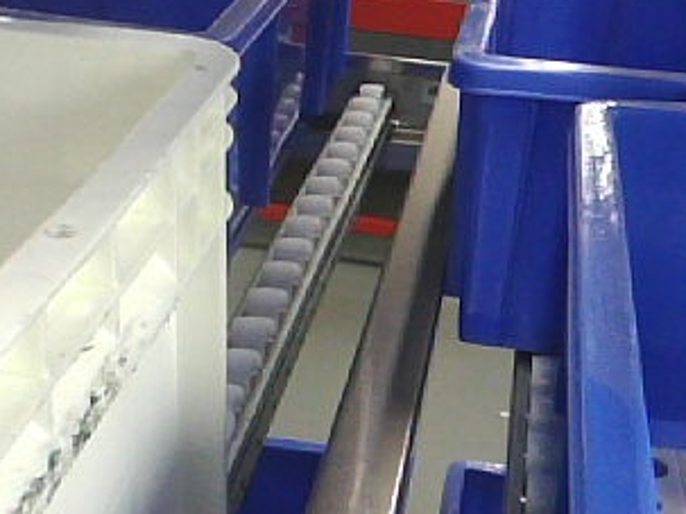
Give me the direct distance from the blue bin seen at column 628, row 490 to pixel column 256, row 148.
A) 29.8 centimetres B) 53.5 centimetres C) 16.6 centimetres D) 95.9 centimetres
B)

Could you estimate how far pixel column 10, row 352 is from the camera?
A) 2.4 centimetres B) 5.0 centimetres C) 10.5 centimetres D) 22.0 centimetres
D)

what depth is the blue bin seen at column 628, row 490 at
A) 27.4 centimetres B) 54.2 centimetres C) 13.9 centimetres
A)

